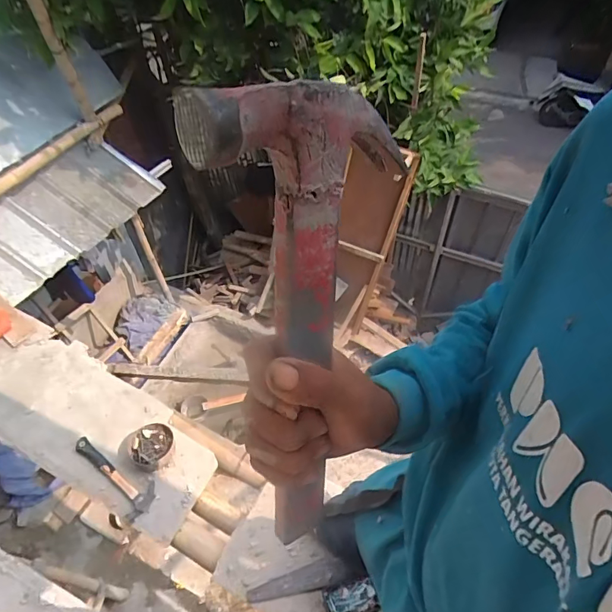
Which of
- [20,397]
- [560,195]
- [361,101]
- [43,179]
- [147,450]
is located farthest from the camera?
[43,179]

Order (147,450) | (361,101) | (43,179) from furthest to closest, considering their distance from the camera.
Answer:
(43,179) → (147,450) → (361,101)

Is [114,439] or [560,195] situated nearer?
[560,195]

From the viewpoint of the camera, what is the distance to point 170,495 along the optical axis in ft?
4.225

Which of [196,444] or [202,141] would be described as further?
[196,444]

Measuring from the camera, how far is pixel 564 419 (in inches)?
8.85

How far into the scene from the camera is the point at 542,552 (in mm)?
249

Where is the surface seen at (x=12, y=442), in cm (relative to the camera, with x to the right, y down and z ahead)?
(-93.1, 43.3, 140.4)

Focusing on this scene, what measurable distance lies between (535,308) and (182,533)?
4.128 feet

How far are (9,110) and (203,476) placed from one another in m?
2.044

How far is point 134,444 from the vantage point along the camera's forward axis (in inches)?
52.09

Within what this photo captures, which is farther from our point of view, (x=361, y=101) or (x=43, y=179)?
(x=43, y=179)

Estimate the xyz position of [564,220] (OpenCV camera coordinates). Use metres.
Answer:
(0.157, -0.052, 0.268)

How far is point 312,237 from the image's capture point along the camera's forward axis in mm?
224

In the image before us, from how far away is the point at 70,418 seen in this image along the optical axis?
1.417 m

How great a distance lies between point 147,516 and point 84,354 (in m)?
0.600

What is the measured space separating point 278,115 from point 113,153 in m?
2.737

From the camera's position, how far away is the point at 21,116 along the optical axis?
2.206 m

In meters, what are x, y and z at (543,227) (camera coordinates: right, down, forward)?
(0.156, -0.051, 0.291)

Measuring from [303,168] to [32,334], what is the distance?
1696 millimetres

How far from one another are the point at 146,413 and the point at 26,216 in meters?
1.432

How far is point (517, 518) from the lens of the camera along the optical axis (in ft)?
0.845

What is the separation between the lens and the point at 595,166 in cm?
25.0
